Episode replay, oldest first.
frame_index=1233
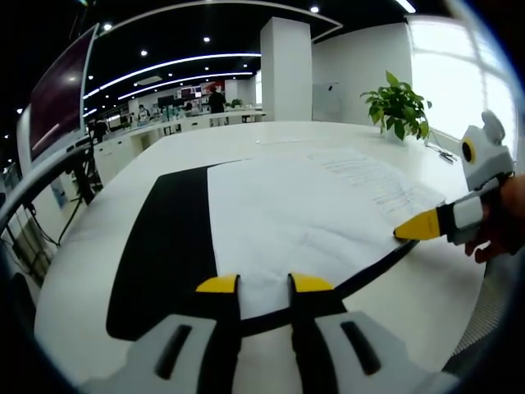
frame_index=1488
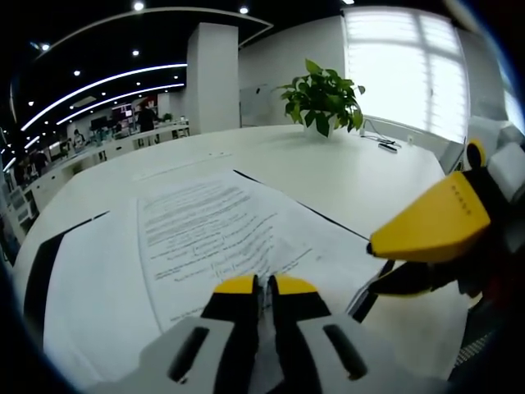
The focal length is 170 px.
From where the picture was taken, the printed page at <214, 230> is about 16.6 cm away.
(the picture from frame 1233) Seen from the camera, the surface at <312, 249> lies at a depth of 14.1 cm.
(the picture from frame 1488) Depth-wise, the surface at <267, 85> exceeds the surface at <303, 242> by 260.7 cm.
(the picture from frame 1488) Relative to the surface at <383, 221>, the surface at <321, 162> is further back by 21.4 cm.
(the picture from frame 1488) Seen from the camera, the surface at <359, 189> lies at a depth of 26.9 cm.
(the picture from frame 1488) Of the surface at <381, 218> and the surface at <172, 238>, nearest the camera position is the surface at <172, 238>.
